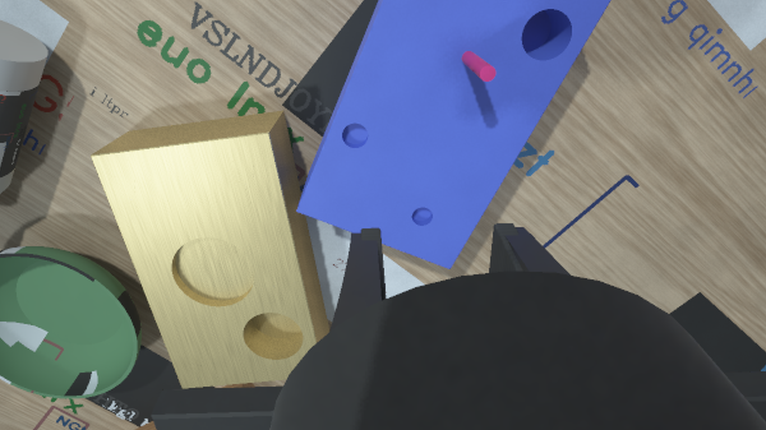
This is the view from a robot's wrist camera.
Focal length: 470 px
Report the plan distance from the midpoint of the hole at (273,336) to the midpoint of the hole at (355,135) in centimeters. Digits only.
12.7
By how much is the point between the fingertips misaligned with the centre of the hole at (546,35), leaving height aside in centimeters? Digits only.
6.9
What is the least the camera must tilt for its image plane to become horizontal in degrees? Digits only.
28
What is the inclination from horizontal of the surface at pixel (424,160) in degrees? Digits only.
0
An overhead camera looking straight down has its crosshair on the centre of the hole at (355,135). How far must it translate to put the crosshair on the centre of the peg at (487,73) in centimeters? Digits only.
5.4
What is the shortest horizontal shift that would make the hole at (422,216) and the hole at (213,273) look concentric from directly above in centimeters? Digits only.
11.0
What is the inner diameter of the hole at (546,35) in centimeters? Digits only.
1.9
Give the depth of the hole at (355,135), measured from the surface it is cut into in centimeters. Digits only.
0.5
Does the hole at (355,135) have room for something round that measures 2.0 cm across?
No
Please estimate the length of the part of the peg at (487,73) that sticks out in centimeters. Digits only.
3.3
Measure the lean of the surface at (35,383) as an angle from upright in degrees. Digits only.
12
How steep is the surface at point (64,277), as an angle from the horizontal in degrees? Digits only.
0
